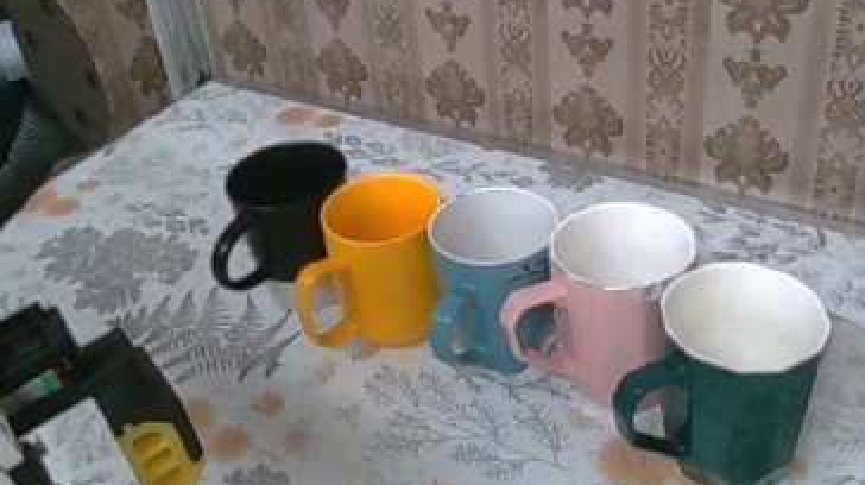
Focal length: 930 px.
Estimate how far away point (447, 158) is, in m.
0.851
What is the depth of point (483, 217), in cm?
61.2
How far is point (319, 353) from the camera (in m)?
0.652
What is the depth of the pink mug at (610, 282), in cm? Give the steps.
True size ≈ 11.5 cm
Edges: (559, 371), (655, 207)
Apparent size = √((655 - 559)² + (371 - 207)²) = 190 px
Distance from the camera = focal length × true size / apparent size = 930 × 11.5 / 190 = 56.3 cm
